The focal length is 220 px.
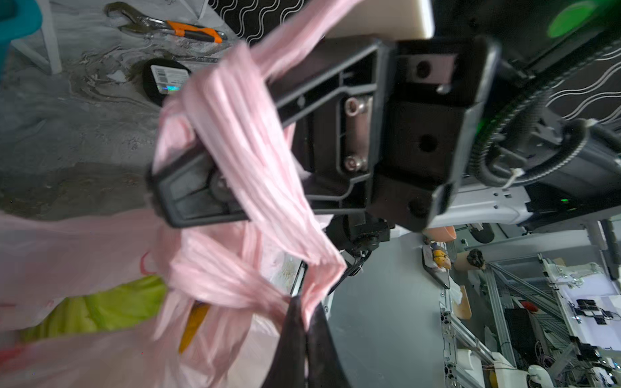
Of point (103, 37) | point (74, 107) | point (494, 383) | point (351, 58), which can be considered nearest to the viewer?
point (351, 58)

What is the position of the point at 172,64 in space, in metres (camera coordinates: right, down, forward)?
(-0.227, -0.200, 0.358)

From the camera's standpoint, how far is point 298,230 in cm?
8.0

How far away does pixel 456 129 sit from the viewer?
0.256 ft

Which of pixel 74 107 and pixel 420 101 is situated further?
pixel 74 107

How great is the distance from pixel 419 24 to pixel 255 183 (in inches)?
3.21

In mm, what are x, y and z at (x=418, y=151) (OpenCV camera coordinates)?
(43, -16, 89)

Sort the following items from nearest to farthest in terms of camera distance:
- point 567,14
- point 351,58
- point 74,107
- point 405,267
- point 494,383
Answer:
point 351,58 → point 567,14 → point 74,107 → point 405,267 → point 494,383

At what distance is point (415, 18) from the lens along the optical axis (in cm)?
8.1

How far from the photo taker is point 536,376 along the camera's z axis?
0.70m

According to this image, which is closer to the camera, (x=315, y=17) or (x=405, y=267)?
(x=315, y=17)

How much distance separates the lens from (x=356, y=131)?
87 mm

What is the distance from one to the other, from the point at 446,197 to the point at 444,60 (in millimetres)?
49

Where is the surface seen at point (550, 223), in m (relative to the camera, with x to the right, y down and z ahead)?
(0.329, 0.037, 0.313)

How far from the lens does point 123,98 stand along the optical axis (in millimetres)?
315

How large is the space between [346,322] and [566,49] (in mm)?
452

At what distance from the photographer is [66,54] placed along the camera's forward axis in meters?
0.28

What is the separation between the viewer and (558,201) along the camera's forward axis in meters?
0.31

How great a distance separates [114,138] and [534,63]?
42.2cm

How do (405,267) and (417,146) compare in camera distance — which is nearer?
(417,146)

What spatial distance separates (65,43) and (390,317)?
728 mm

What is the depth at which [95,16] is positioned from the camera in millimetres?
323

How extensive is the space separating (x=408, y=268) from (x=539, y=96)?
0.60 metres
